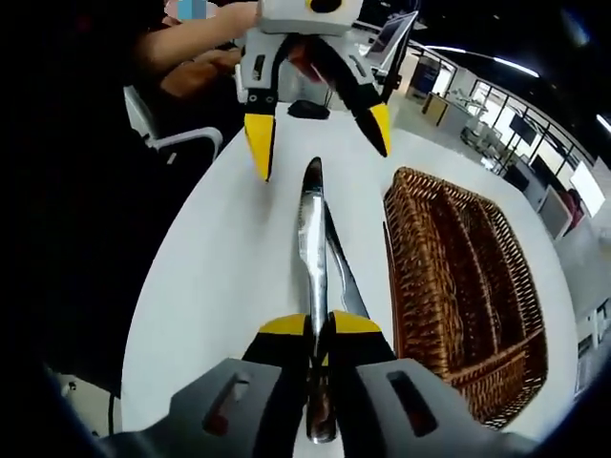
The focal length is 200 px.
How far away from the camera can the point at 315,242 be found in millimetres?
135

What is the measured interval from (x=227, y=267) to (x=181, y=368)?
0.349 ft

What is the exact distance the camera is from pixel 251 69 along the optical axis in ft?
0.369

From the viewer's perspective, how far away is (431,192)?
276 mm

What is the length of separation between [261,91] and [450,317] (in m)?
0.274

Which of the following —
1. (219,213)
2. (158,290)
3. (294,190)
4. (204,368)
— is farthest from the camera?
(294,190)

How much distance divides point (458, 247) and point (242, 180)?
0.952 ft

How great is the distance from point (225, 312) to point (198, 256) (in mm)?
64

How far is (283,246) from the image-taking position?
7.87 inches

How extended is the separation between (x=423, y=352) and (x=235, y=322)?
154 mm

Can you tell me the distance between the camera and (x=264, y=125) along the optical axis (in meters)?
0.124

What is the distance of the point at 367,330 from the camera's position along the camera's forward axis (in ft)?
0.262

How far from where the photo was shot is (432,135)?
3.110 metres

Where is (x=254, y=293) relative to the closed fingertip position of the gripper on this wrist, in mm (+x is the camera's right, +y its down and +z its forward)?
(-65, 7, 35)

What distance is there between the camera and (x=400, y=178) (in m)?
0.231

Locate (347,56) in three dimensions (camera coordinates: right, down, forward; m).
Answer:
(0.028, -0.149, 0.135)

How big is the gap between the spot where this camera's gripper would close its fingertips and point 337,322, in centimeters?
3.9

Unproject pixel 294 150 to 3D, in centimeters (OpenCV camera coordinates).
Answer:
(-3.7, -12.0, 32.2)

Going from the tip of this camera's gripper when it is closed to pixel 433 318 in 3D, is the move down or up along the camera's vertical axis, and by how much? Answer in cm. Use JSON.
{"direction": "down", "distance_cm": 1.8}

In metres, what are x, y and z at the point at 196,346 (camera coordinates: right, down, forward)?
(-0.097, 0.101, 0.119)

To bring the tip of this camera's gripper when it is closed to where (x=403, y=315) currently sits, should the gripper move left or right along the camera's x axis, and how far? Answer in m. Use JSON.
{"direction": "right", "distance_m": 0.070}

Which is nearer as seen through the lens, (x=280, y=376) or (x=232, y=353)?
(x=280, y=376)

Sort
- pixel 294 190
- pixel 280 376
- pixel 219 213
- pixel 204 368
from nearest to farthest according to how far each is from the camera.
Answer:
pixel 280 376, pixel 204 368, pixel 219 213, pixel 294 190

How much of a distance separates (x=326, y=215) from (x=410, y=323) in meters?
0.149

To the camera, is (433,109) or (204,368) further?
(433,109)

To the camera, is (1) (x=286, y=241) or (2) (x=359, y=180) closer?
(1) (x=286, y=241)

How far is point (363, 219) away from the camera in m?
0.245
